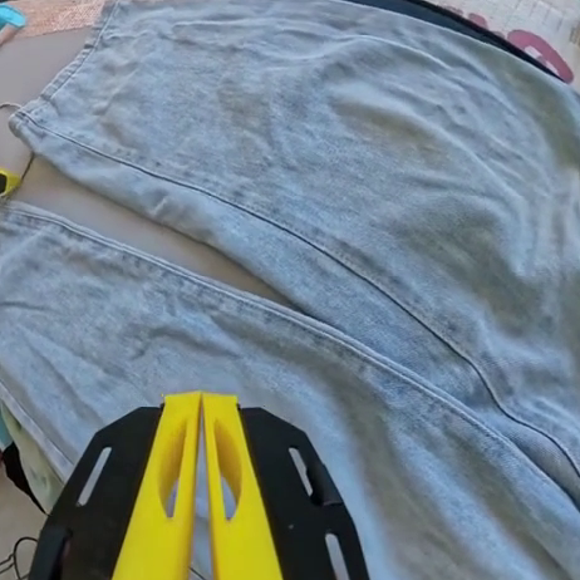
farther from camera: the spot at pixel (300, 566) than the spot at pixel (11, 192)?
No
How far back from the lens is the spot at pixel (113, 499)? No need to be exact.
~0.06 m
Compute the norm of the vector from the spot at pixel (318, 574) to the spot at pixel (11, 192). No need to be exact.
~0.46 m
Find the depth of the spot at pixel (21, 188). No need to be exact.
~0.33 m
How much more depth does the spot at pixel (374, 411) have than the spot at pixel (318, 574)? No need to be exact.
~0.15 m
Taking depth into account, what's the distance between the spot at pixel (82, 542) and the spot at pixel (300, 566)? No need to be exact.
~0.05 m
